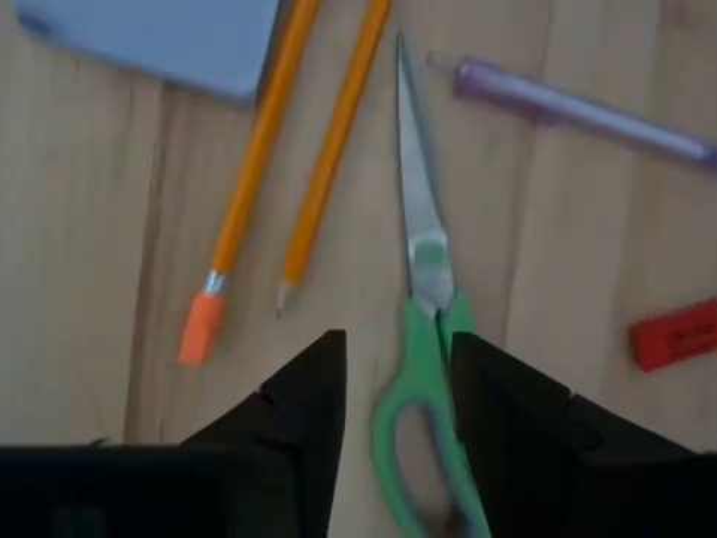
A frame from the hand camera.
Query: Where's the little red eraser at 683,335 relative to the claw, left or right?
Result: Right, judging by the image.
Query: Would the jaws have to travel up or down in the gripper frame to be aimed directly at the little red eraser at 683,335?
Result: Go down.
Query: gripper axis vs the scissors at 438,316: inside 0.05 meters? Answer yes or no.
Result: Yes.
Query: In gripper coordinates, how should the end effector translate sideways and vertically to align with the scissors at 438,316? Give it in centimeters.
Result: Aligning the claw with the scissors at 438,316 in the tool frame takes 2.0 centimeters to the right and 2.3 centimeters down.
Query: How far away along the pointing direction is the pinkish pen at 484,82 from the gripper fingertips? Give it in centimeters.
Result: About 10.0 centimeters.
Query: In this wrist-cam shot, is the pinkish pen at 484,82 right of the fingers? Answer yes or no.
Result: Yes.
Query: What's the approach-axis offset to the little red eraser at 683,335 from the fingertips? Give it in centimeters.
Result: It's 8.6 centimeters.
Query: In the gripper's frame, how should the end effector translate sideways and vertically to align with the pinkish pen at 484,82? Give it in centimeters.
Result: It's 3.7 centimeters to the right and 6.1 centimeters up in the gripper's frame.
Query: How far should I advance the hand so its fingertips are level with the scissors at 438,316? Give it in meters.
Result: It's 0.073 meters.
